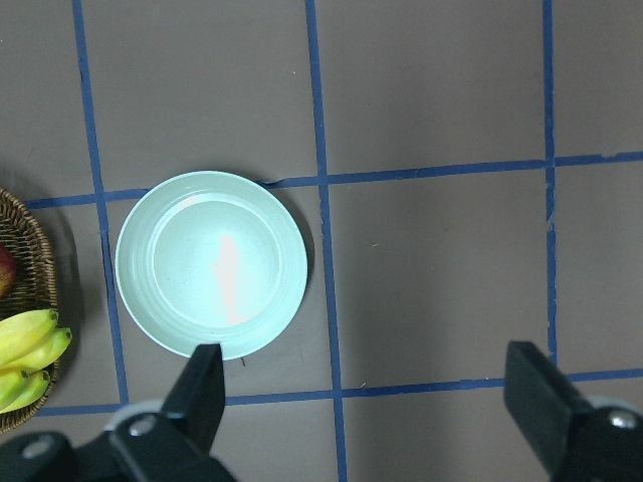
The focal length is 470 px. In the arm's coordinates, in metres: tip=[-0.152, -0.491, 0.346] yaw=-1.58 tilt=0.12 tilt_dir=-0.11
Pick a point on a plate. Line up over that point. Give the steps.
Plate: pixel (213, 266)
Going straight down, the gripper lands at: (344, 247)
Gap right in the image ≈ -0.140 m
Gap up in the image ≈ -0.018 m
Image right, in the arm's axes = (cos(yaw), sin(yaw)) = (cos(-1.58), sin(-1.58)) = (-0.009, -1.000)
Image up, in the arm's axes = (-sin(yaw), cos(yaw)) = (1.000, -0.009)
Move = gap right × image right + gap up × image up = -0.140 × (-0.009, -1.000) + (-0.018) × (1.000, -0.009) = (-0.017, 0.140) m
Target = tip + move = (-0.152, -0.491) + (-0.017, 0.140) = (-0.169, -0.351) m
Distance to move = √((-0.017)² + 0.140²) = 0.141 m
Lined up before moving (within 0.02 m)? 0.141 ≥ 0.02, so no
